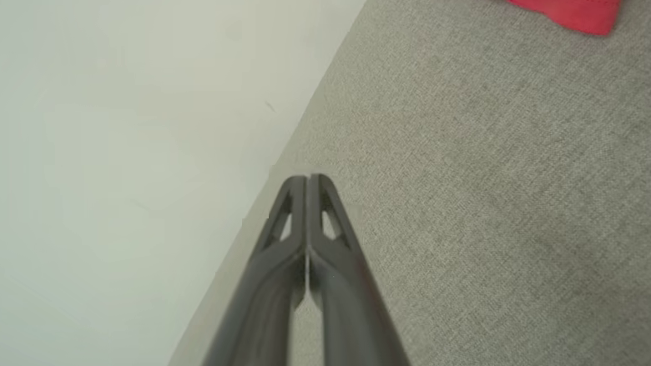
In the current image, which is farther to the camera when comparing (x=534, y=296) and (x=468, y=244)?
(x=468, y=244)

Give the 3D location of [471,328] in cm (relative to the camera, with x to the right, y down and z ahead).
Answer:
(6.6, 6.6, 18.5)

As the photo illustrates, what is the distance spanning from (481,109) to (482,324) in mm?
116

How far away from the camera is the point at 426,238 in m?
0.23

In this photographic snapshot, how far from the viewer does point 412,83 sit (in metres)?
0.30

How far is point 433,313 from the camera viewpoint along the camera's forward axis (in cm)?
20.5

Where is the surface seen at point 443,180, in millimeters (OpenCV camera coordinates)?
(68, -2, 235)

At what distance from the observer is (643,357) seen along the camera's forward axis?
0.429 feet

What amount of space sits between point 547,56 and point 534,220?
0.09 metres

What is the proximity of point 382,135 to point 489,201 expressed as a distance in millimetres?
130

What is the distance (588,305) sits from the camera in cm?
14.9

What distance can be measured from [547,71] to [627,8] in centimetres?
3.9

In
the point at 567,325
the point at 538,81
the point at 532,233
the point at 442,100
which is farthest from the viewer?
the point at 442,100

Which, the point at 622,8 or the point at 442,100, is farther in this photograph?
the point at 442,100

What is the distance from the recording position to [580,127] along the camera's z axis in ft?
0.56

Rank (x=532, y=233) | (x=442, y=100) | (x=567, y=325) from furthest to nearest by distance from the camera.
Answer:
(x=442, y=100), (x=532, y=233), (x=567, y=325)

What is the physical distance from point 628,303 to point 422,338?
95mm

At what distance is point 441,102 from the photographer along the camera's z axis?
0.866 feet

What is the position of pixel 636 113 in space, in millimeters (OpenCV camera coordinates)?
(120, -27, 154)

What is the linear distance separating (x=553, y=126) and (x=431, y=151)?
0.08m

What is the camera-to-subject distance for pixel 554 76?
7.57 inches

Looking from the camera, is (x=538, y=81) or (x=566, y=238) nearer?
(x=566, y=238)

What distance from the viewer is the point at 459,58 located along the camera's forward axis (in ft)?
0.86
